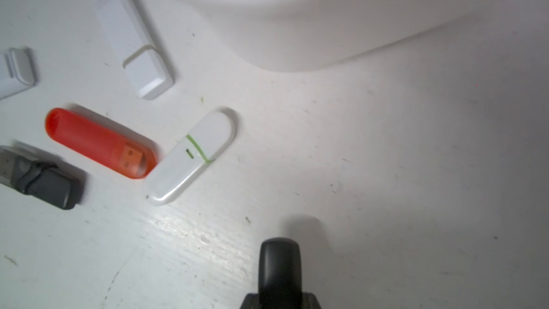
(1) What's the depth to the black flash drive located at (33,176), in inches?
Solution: 4.6
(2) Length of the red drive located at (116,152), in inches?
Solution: 2.5
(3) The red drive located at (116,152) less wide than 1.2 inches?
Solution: yes
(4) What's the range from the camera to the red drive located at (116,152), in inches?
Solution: 4.3
